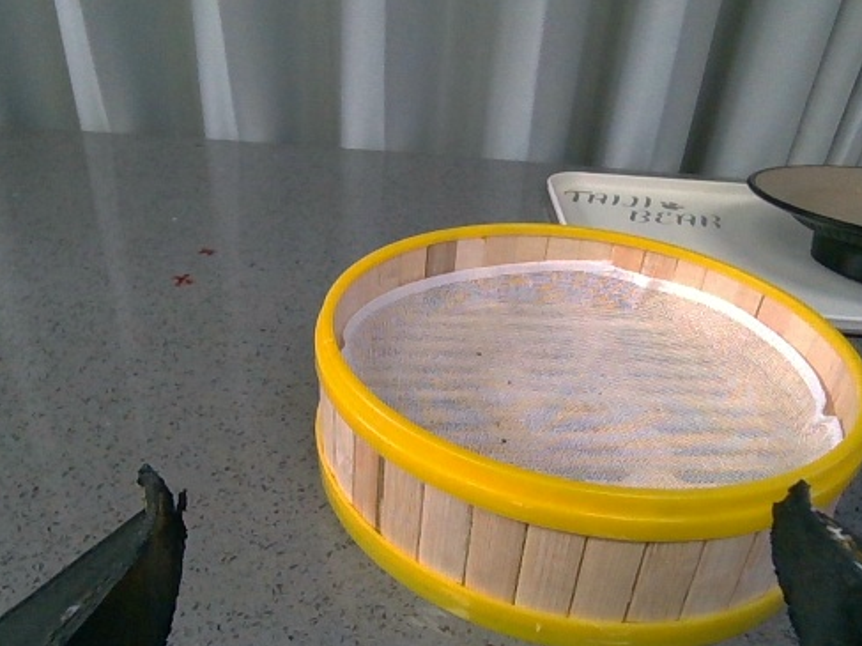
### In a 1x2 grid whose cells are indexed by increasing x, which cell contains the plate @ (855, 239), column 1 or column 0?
column 1

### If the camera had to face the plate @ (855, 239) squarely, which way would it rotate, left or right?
right

